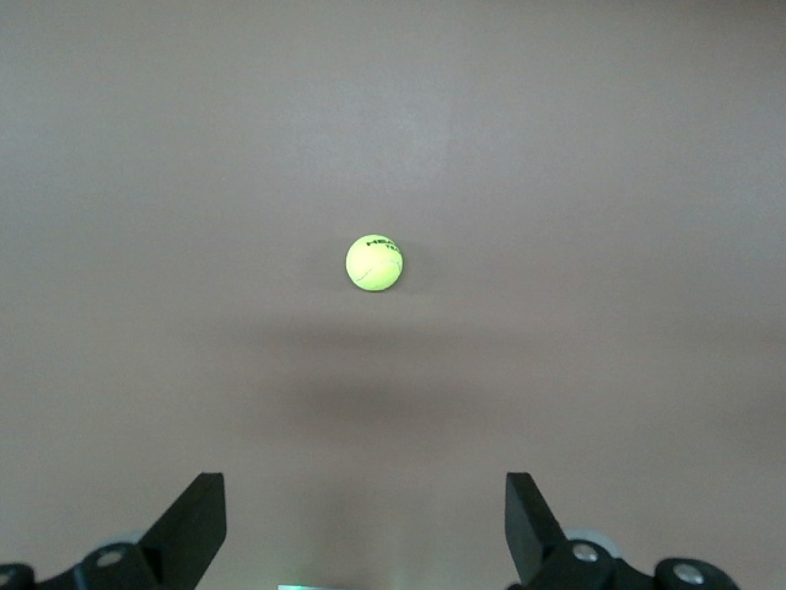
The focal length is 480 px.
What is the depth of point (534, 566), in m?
0.119
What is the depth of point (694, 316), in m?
0.607
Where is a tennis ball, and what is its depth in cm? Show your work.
Location: (375, 262)
Endpoints: (345, 263), (403, 263)
Apparent span = 403 − 345 = 58 px
Actual span ≈ 6.7 cm
Depth = focal length × actual span / apparent span = 480 × 6.7 / 58 = 55.4 cm
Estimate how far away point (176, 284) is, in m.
0.599
